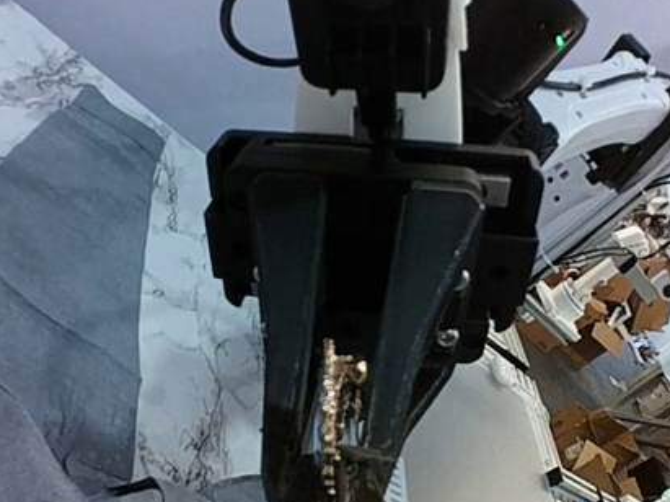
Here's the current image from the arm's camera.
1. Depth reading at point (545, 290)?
140.8 centimetres
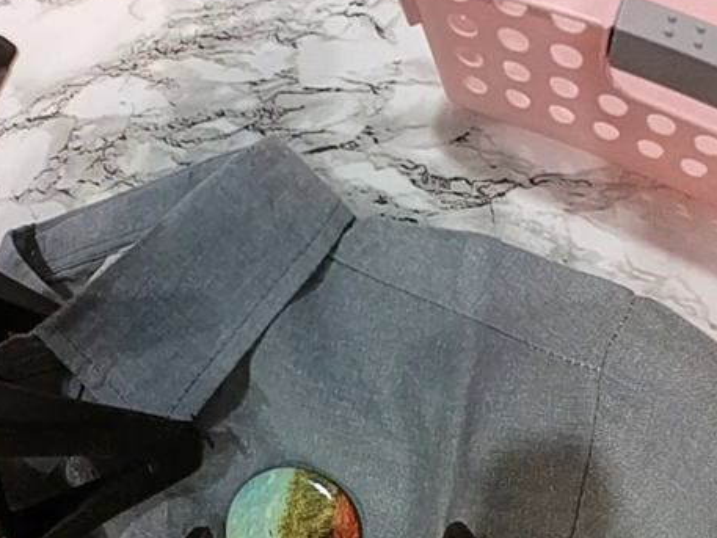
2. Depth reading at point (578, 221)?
16.6 centimetres
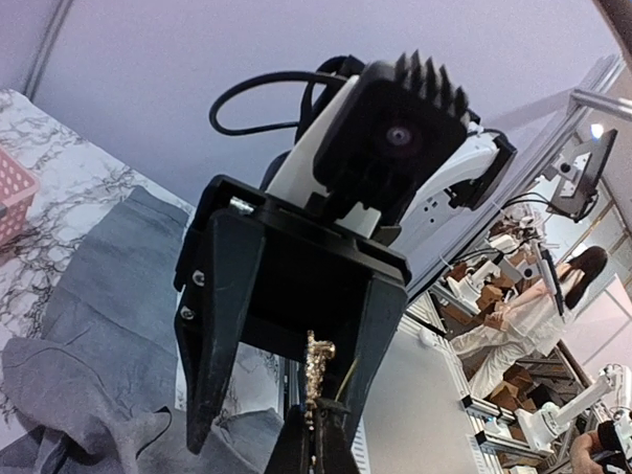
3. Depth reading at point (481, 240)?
78.0 centimetres
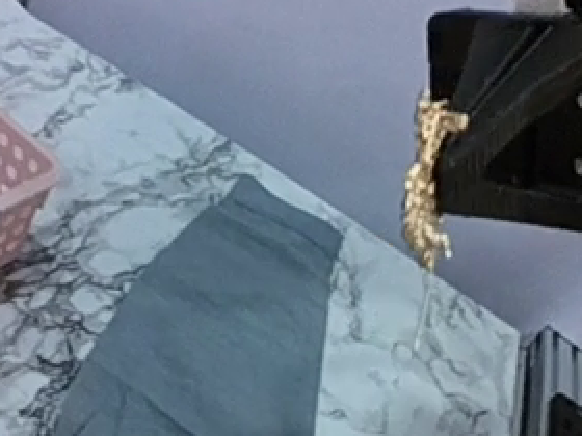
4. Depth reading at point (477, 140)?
17.3 centimetres
